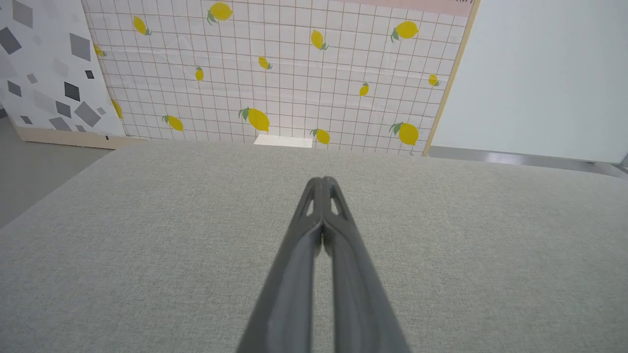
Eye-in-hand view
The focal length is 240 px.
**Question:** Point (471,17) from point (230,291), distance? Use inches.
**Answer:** Close to 37.8 in.

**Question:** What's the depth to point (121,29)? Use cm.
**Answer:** About 77.4 cm.

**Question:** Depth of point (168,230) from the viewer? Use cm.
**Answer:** The depth is 25.5 cm.

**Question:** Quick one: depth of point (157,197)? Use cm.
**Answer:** 29.9 cm, roughly.

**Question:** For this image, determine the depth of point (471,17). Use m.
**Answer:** Its depth is about 0.722 m.

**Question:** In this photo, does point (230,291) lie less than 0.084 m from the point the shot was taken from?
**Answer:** Nope.

